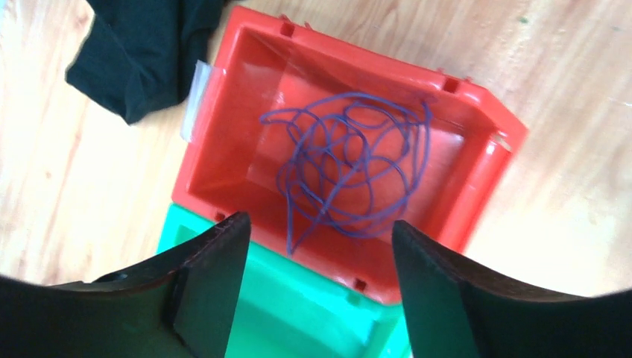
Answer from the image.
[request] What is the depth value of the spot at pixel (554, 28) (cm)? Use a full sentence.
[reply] From where the picture was taken, the spot at pixel (554, 28) is about 21 centimeters away.
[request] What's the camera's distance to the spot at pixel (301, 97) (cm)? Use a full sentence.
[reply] Seen from the camera, the spot at pixel (301, 97) lies at a depth of 25 centimeters.
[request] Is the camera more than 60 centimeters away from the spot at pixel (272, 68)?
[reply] no
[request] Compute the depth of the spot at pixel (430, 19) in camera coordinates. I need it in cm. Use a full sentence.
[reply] The z-distance from the camera to the spot at pixel (430, 19) is 22 centimeters.
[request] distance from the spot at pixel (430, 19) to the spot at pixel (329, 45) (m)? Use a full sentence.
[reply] The distance from the spot at pixel (430, 19) to the spot at pixel (329, 45) is 0.10 meters.
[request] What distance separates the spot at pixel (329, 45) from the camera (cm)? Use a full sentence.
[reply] In this image, the depth of the spot at pixel (329, 45) is roughly 17 centimeters.
